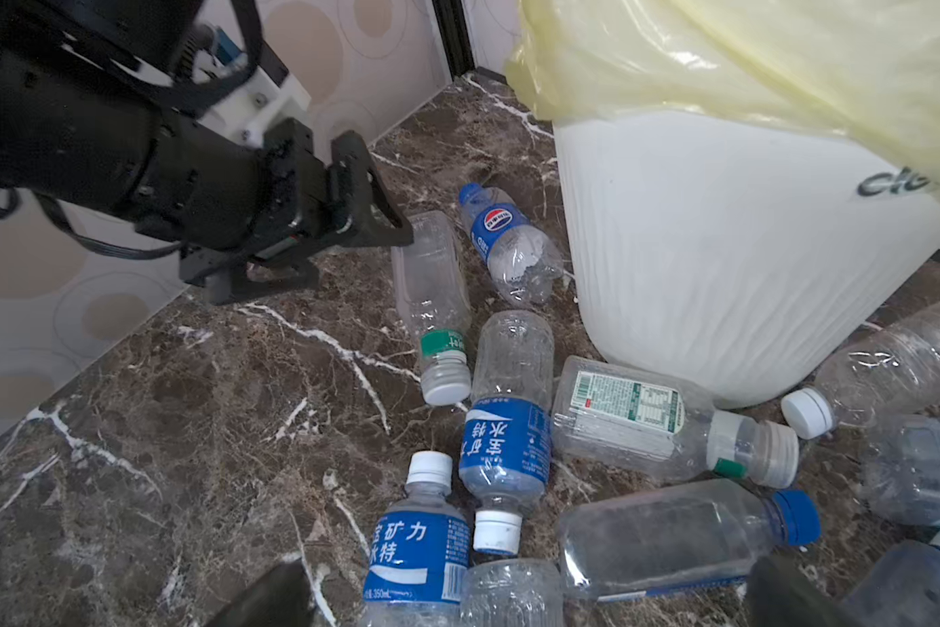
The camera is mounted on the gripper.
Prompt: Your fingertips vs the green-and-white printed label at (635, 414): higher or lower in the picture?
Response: Lower.

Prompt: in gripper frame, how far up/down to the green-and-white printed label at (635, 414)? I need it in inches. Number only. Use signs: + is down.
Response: 4.0

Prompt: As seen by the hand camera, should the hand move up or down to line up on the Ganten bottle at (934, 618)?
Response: down

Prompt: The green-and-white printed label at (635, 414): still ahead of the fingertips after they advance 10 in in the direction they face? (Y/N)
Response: N.

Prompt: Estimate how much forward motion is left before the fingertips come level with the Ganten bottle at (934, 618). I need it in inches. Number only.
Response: 3.3

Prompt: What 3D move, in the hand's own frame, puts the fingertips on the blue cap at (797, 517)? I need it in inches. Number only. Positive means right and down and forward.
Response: (6.6, 5.4, 5.4)

